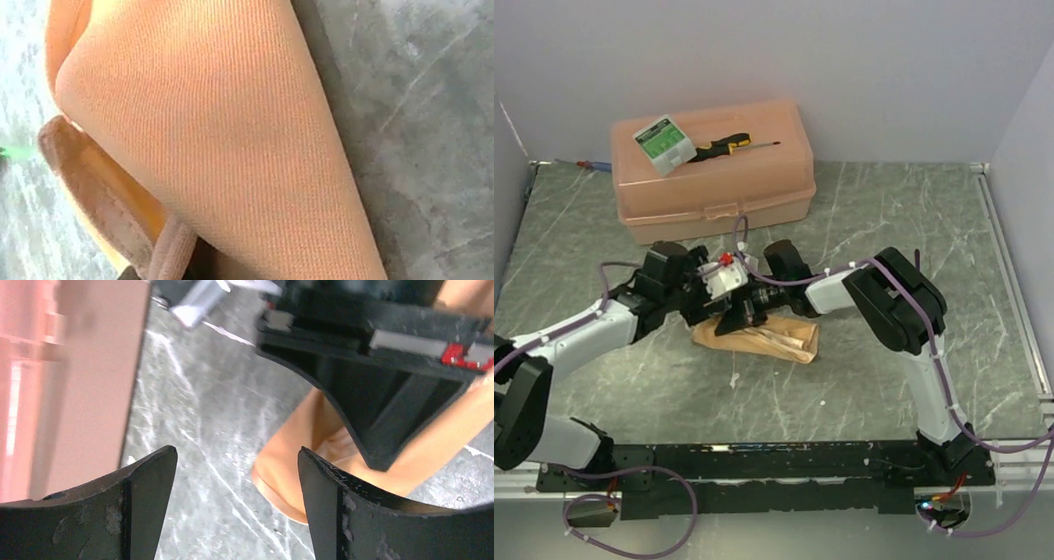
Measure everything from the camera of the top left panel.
Distance from the napkin @ (211, 111) to pixel (293, 128)?
1.4 cm
quick q: the napkin @ (211, 111) farther from cam than pixel (3, 213)? Yes or no?
no
the depth at pixel (360, 207)?
10.1 cm
